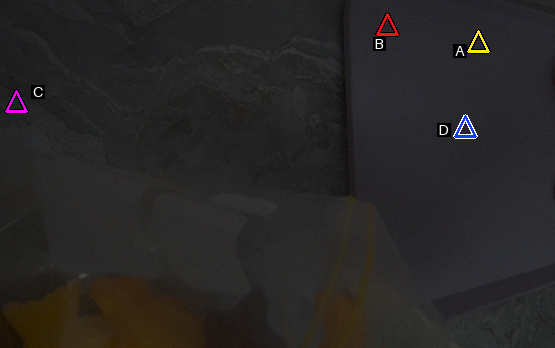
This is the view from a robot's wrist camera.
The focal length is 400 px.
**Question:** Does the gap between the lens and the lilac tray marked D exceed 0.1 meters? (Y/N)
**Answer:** Y

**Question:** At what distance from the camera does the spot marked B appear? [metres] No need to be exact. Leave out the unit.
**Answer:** 0.26

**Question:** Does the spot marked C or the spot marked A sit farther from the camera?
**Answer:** spot marked A

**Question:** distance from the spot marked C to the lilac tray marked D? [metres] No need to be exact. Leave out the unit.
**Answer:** 0.28

